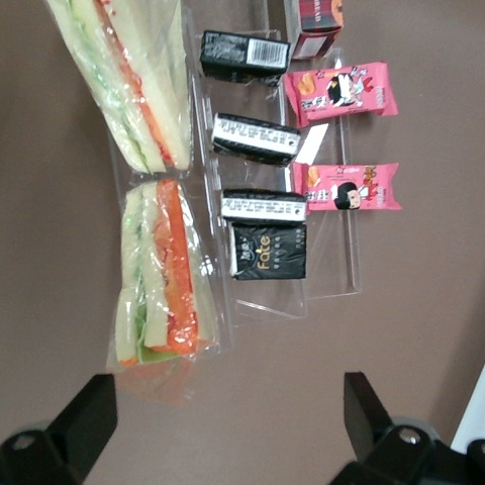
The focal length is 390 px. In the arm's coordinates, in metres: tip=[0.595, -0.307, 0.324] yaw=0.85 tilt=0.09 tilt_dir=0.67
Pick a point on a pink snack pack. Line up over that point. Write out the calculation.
Pink snack pack: at (324, 93)
Spot straight below the gripper: (228, 265)
Offset right in the picture ≈ 0.106 m
Offset up in the picture ≈ 0.169 m
Picture right, in the arm's axes = (cos(yaw), sin(yaw)) = (cos(0.85), sin(0.85)) = (0.660, 0.751)
Picture up, in the arm's axes = (-sin(yaw), cos(yaw)) = (-0.751, 0.660)
Move = offset right * picture right + offset up * picture up = 0.106 * (0.660, 0.751) + 0.169 * (-0.751, 0.660) = (-0.057, 0.191) m
New position = tip + move = (0.595, -0.307) + (-0.057, 0.191) = (0.538, -0.116) m
Length of the move = sqrt((-0.057)^2 + 0.191^2) = 0.199 m
Lined up before the move (within 0.02 m)? 0.199 >= 0.02, so no
